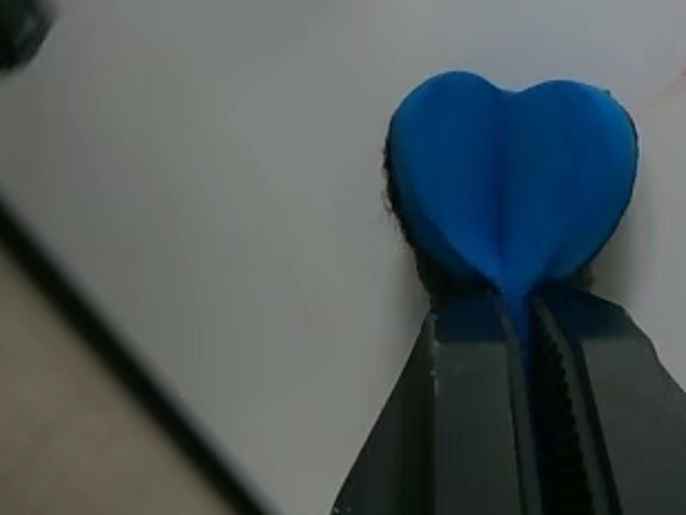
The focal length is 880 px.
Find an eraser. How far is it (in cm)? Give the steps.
Location: (513, 181)
Edges: (395, 115), (599, 250)
Apparent size = √((599 - 395)² + (250 - 115)²) = 245 px
Physical size ≈ 2.9 cm
Distance = focal length · physical size / apparent size = 880 · 2.9 / 245 = 10.4 cm
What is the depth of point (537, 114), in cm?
10.2
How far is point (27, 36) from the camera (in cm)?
8.5
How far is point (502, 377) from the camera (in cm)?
7.5
